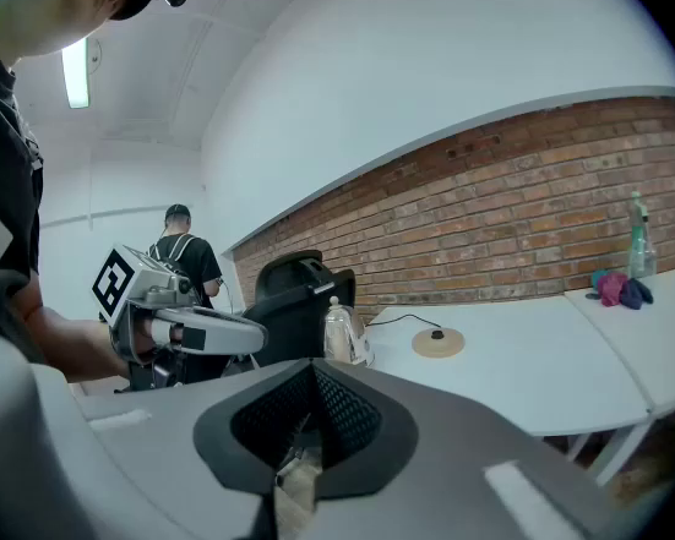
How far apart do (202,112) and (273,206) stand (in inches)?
80.93

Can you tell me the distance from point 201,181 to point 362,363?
2.92 metres

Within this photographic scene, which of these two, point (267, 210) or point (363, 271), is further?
point (267, 210)

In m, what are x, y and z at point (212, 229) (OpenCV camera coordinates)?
(-1.659, -0.545, 2.125)

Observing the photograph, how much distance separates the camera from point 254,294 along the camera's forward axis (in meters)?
1.97

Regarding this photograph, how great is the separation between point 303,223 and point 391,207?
63.9 centimetres

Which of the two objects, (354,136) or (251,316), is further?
(354,136)

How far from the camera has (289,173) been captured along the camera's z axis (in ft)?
3.47

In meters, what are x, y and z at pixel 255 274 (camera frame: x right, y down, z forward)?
(-0.869, 0.053, 1.851)

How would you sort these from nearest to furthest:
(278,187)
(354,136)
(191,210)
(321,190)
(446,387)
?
(446,387), (354,136), (321,190), (278,187), (191,210)

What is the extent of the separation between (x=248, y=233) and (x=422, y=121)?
147.3 centimetres

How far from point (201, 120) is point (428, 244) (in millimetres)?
3049

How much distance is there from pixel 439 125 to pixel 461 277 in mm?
612

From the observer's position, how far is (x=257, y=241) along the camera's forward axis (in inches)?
66.81

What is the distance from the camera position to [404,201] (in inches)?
32.73

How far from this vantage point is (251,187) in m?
1.35

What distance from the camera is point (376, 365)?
0.51 meters

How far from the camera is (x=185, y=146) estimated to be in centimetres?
184.4

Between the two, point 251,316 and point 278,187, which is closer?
point 251,316

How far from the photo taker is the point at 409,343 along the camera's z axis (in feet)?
1.91

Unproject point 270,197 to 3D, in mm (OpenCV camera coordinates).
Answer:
(-477, -522, 1225)

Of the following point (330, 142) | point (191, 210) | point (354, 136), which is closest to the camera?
point (354, 136)

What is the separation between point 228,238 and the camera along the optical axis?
5.915 feet
